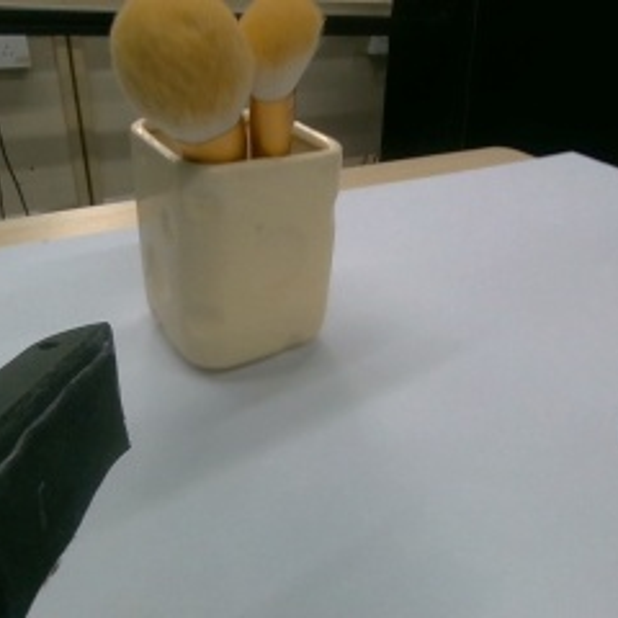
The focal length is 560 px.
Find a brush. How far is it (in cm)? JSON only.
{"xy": [181, 57], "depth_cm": 17.1}
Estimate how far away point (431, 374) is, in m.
0.297
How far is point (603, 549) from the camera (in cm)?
21.4
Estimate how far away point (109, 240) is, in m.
0.398
